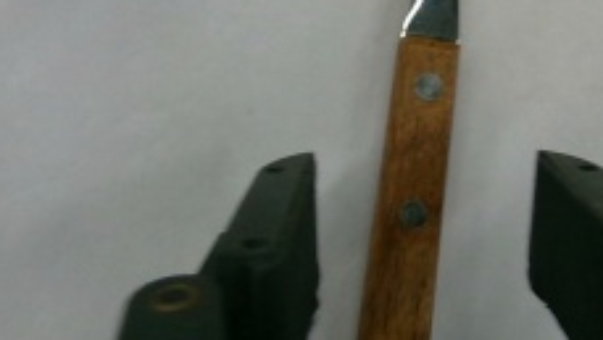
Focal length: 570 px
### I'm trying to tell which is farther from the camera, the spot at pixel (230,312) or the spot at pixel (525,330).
the spot at pixel (525,330)

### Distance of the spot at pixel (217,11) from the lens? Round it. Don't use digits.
thirteen centimetres

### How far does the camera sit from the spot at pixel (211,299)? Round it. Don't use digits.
seven centimetres

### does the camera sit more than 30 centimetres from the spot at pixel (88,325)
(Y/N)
N

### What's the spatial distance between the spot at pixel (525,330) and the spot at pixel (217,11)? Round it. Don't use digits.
ten centimetres

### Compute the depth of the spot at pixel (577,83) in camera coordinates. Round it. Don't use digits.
thirteen centimetres

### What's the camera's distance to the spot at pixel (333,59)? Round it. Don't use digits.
thirteen centimetres

